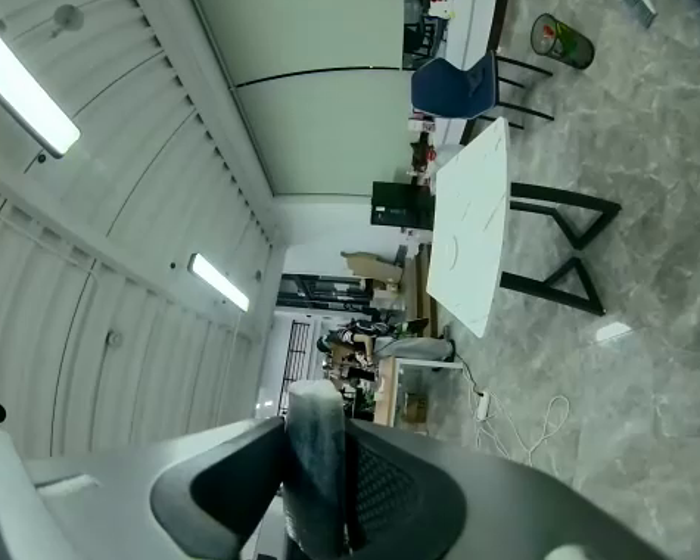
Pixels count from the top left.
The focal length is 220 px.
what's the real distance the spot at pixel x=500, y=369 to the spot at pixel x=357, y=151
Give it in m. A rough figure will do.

3.0 metres

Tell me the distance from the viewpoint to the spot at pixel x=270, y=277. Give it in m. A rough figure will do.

4.3 metres

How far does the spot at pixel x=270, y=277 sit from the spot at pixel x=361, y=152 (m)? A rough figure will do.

2.8 metres

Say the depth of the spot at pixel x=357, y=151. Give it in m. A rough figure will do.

2.9 metres

